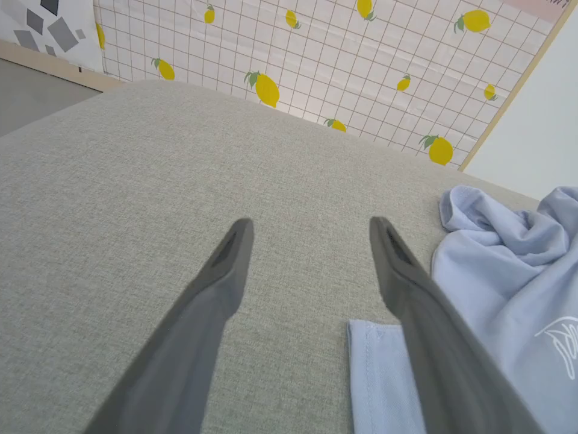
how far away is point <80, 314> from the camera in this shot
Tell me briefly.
In this image, the depth of point <80, 314> is roughly 168 mm.
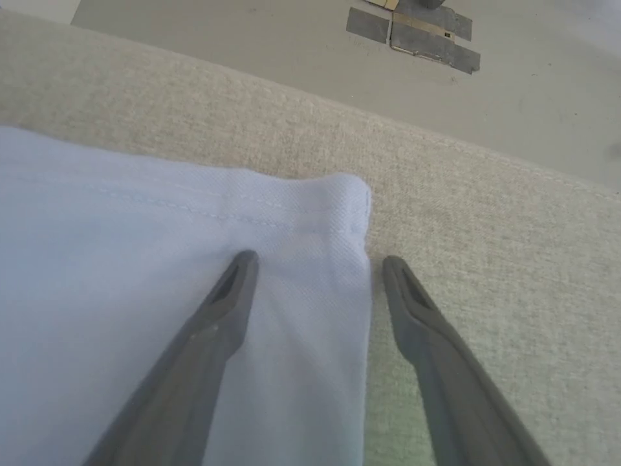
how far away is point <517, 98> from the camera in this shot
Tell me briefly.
In this image, the depth of point <517, 98> is roughly 567 mm.
